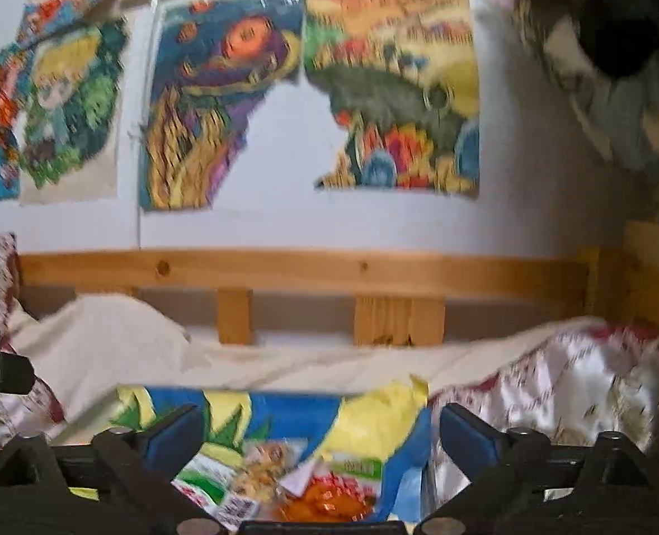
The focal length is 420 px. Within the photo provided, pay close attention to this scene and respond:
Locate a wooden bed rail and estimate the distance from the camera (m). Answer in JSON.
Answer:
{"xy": [306, 269], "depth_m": 0.545}

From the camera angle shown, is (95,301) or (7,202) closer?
(95,301)

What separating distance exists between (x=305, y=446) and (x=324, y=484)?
108 mm

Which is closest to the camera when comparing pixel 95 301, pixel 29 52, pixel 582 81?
pixel 582 81

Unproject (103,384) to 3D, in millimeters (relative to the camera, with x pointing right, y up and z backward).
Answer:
(-290, -144, -463)

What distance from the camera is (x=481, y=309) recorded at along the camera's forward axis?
1.737ft

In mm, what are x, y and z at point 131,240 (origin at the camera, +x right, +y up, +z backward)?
(-329, 51, -643)

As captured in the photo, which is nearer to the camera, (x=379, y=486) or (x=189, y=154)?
(x=379, y=486)

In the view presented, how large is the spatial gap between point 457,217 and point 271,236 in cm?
27.3

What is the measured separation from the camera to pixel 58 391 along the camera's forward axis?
0.433 metres

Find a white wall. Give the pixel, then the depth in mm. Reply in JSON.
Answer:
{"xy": [227, 227], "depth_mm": 623}

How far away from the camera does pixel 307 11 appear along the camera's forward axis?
580 millimetres

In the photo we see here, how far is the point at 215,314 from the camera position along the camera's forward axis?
0.571 meters

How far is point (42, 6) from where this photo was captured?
2.073 ft

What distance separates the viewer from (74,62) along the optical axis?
24.87 inches

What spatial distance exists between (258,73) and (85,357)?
486mm

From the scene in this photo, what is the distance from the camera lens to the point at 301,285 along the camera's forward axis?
547 millimetres

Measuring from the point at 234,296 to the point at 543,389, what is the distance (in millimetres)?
404

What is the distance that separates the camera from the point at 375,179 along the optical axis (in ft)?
1.945
